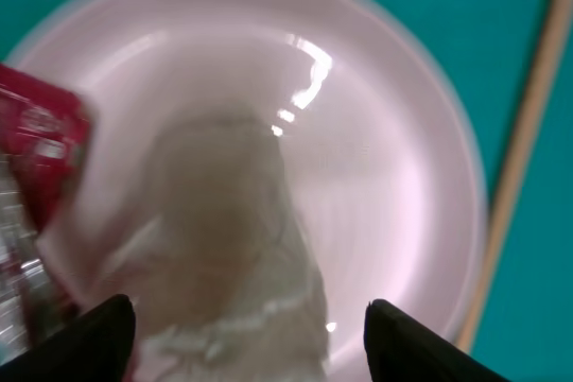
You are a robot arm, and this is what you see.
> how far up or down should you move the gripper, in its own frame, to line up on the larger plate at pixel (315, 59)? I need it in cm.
Up by 6.0 cm.
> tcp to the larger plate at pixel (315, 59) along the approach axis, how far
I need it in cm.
Approx. 6.9 cm.
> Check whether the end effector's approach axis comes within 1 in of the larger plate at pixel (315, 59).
No.
